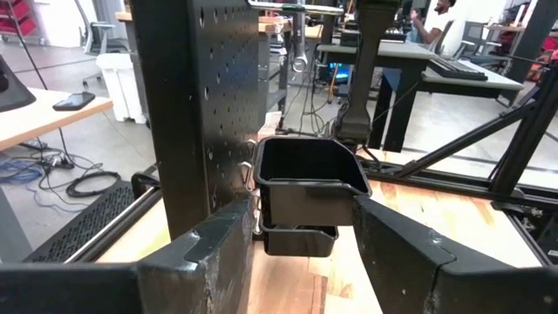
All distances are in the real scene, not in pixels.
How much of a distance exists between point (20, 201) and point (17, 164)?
58.3 cm

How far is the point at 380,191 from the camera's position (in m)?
0.680

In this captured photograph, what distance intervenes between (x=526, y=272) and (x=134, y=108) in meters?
3.355

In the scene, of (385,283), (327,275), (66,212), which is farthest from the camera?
(66,212)

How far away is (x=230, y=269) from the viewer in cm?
7.3

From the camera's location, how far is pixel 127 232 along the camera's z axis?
50.8cm

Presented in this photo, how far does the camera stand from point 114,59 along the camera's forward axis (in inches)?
108.07

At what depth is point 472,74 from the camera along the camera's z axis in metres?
1.110

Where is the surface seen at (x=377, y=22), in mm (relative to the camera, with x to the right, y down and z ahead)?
(187, -265, 541)

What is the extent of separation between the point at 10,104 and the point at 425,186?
4.230ft

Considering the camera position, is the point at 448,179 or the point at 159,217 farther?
the point at 448,179

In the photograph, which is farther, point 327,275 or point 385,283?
point 327,275

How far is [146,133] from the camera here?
2.808 metres

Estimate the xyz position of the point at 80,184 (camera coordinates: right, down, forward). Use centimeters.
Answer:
(-141.2, 17.5, 196.7)

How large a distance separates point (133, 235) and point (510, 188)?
81.6 centimetres

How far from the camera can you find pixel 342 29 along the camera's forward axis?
1.180 metres

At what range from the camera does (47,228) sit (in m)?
1.576

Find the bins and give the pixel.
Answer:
(304, 178)
